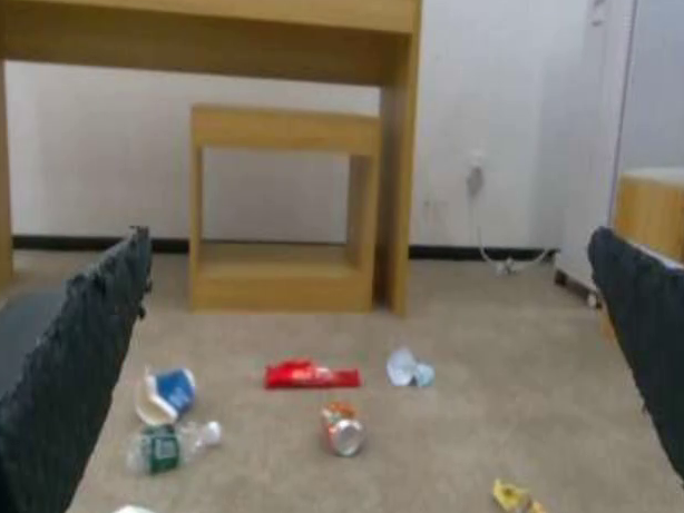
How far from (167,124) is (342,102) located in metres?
0.72

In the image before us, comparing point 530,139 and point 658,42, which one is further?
point 530,139

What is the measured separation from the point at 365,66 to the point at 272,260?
2.035ft

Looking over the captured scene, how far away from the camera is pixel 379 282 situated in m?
1.87

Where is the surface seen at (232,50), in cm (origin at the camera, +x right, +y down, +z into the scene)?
(-37.4, -52.9, 183.1)

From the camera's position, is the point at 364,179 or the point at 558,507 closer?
the point at 558,507

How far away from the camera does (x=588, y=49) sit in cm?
202.4

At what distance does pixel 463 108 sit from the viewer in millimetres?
2362

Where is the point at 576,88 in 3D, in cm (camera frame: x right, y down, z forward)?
(105.6, -56.9, 243.6)

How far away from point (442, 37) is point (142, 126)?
50.47 inches

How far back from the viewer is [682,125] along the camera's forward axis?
1889 mm

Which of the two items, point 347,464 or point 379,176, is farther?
point 379,176

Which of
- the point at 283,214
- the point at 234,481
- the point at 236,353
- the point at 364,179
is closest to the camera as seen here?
the point at 234,481

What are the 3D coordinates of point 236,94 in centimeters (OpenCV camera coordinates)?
(-43.0, -50.1, 219.9)

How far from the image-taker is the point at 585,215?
2038 millimetres

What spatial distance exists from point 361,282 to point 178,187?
35.65 inches

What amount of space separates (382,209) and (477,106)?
783mm

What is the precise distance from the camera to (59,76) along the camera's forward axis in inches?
81.83

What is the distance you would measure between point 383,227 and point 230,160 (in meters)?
0.75

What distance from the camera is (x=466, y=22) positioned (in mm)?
2309

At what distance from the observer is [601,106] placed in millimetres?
1954

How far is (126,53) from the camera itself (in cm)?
181.3

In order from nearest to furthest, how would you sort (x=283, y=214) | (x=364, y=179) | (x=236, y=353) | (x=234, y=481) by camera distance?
(x=234, y=481), (x=236, y=353), (x=364, y=179), (x=283, y=214)
